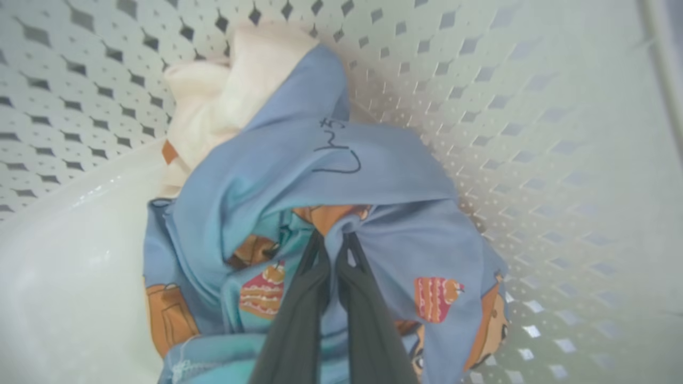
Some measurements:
Input: Depth estimate for the point at (79,298), please. Roughly is fine.
Output: 13cm.
Input: What's the depth of the point at (92,276) in this frame? Roughly is fine.
Output: 13cm.
Input: What depth would a depth sensor at the camera report for the point at (123,229)? Roughly is fine.
Output: 13cm.
Input: depth of the point at (119,255)
Roughly is fine.
Output: 13cm.
